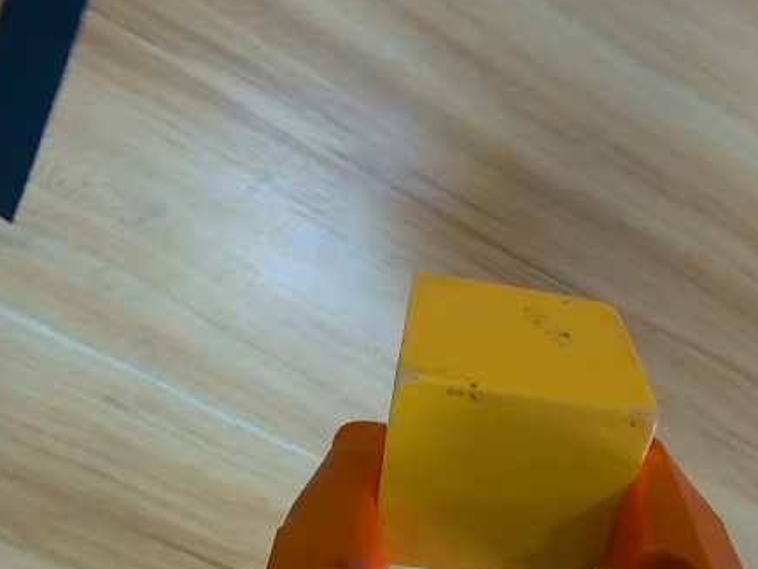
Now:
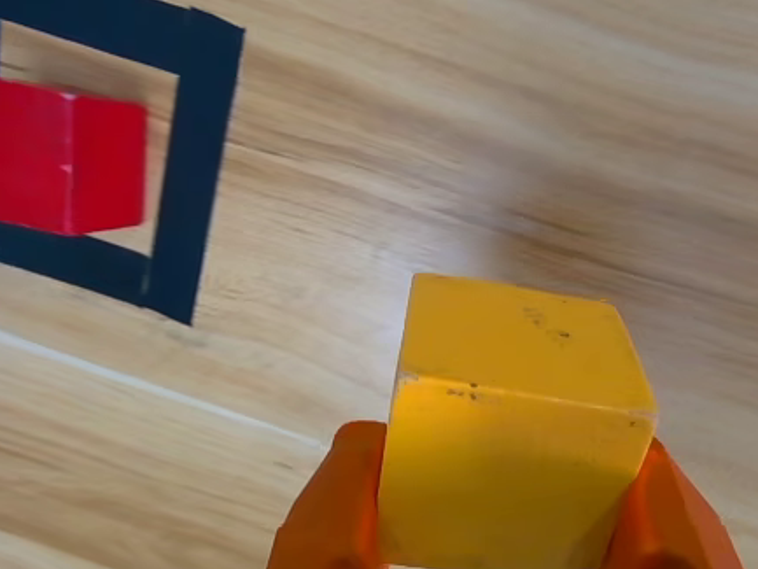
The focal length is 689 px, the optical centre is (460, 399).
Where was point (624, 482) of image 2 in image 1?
moved
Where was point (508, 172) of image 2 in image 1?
[420, 129]
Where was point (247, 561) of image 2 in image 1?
[52, 498]
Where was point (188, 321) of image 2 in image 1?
[8, 215]
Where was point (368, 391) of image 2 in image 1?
[227, 336]
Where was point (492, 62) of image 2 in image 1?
[425, 2]
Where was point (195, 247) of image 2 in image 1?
[29, 129]
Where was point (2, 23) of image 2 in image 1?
out of view
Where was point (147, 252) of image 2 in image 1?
out of view
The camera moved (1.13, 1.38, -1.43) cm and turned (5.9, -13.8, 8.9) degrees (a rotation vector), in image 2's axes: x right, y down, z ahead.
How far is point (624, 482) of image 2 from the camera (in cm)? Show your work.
In image 1: it moved, so can't triangulate
Depth by eye: about 11.4 cm
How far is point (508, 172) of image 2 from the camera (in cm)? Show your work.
In image 1: (420, 129)
Lens distortion: small
With the camera's turn undone = (420, 129) rotated by (-5.9, 13.8, -8.9) degrees = (550, 202)
Parallax in x = 550 - 508 = 42 px
Pixels from centre = 550 - 460 = 90 px
Depth = (focal length * move right - pixels from centre * move ahead) / parallax = (689 * 1.13 - 90 * (-1.43)) / 42 = (778.57 - (-128.7)) / 42 = 907.27 / 42 = 21.6 cm
